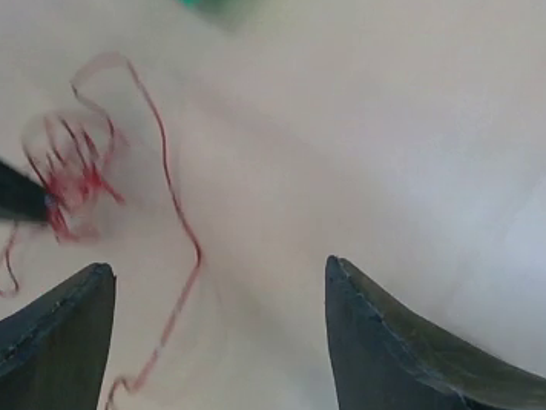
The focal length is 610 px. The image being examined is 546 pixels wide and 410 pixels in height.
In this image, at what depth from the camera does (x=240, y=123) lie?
0.897ft

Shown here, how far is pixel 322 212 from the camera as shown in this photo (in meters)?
0.229

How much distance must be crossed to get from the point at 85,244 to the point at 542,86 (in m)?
0.231

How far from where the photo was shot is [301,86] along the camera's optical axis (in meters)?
0.257

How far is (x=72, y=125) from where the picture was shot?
36.7 centimetres

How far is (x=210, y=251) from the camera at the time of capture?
25.9cm

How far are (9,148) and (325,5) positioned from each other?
25.9 centimetres

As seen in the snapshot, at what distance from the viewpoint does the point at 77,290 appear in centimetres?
11.8

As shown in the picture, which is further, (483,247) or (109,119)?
(109,119)

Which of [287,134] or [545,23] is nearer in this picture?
[545,23]

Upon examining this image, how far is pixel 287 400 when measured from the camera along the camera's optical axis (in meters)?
0.213

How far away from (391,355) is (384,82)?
0.524 feet

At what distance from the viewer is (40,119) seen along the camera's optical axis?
0.396 m

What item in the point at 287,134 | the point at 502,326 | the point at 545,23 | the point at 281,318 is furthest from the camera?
the point at 287,134

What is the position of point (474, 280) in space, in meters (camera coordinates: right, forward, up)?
(0.061, 0.186, -0.023)

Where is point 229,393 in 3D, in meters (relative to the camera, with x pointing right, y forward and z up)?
(-0.017, 0.229, -0.071)

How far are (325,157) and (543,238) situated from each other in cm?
8.7

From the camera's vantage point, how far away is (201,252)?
0.862 ft

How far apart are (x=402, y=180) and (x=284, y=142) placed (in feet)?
0.195

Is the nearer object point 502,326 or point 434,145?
point 502,326

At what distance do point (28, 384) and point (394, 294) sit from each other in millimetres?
136

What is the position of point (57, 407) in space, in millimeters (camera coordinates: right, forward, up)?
(-36, 101, -34)

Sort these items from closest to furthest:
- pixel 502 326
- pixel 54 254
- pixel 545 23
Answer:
pixel 502 326, pixel 545 23, pixel 54 254
